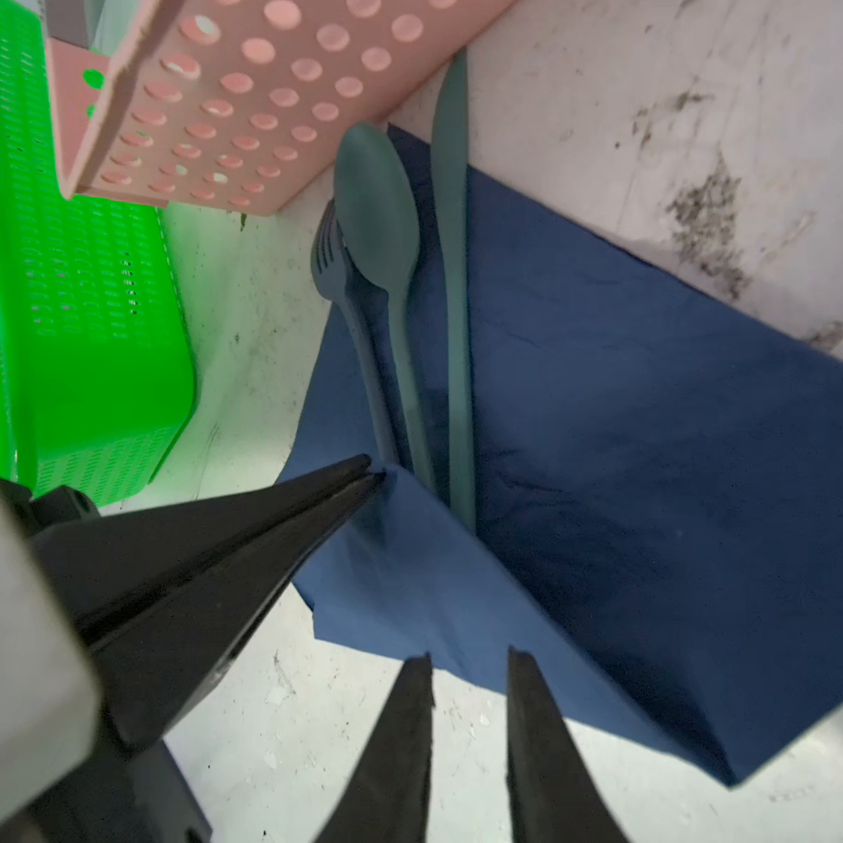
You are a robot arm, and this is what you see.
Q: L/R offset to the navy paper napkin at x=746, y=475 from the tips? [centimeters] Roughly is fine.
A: 6 to the right
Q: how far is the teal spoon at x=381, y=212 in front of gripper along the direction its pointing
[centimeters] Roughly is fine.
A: 11
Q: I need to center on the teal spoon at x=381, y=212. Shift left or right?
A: left
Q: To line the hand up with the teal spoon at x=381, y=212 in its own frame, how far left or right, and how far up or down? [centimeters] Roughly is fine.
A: 3 to the left and 7 up
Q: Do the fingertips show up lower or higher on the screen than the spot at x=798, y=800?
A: higher
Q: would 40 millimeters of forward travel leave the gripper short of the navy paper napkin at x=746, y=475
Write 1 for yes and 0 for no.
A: 0
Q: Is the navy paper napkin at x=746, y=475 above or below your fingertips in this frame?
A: above
